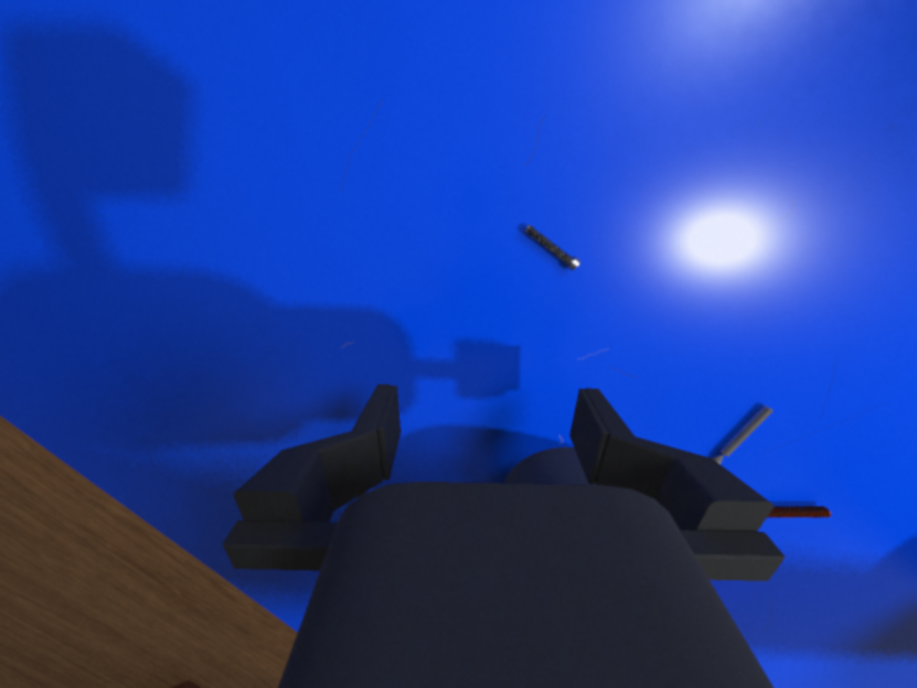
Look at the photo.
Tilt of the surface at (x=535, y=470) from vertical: 12°
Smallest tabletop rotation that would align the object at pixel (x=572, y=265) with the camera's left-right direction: 35°
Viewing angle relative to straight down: 23°
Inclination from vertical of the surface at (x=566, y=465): 12°
